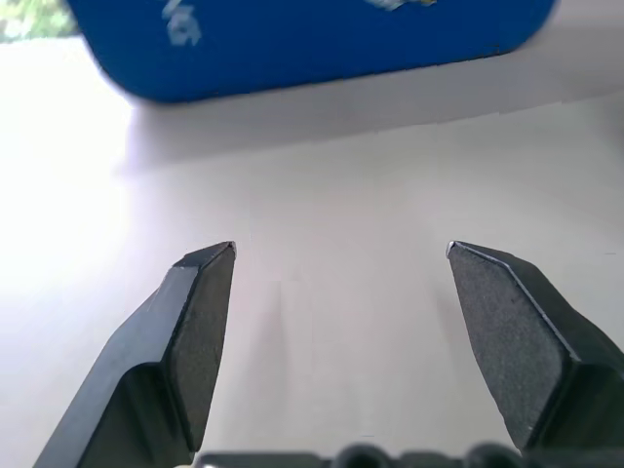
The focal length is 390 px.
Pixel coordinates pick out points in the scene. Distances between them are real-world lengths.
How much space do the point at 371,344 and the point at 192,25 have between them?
213mm

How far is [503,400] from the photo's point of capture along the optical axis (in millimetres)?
75

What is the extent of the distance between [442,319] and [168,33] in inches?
8.79

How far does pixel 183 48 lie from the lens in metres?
0.237

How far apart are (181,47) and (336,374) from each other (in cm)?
21.7

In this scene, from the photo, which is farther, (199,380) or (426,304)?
(426,304)

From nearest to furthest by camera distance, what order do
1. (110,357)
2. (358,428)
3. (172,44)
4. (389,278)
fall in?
(110,357), (358,428), (389,278), (172,44)

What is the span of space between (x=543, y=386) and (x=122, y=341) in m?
0.071

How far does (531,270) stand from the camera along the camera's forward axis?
7.7 cm

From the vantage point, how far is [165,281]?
0.074 meters

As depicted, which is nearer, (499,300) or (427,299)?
(499,300)

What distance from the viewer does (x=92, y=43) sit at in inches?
8.94

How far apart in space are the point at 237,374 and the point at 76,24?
22.4 cm

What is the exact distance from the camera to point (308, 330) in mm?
130

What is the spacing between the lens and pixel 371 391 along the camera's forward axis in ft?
0.369

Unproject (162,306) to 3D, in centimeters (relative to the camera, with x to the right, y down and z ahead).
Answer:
(-2.7, 1.3, 6.8)

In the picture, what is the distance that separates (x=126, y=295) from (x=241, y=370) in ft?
0.187

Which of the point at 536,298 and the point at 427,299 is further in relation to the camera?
the point at 427,299

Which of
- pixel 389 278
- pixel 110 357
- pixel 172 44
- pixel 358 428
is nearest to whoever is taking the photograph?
pixel 110 357

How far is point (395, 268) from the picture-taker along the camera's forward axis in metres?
0.146

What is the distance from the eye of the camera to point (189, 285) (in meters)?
0.073

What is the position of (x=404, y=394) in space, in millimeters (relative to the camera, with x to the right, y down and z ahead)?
(26, 46, 110)

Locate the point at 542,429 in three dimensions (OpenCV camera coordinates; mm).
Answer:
(39, 33, 64)
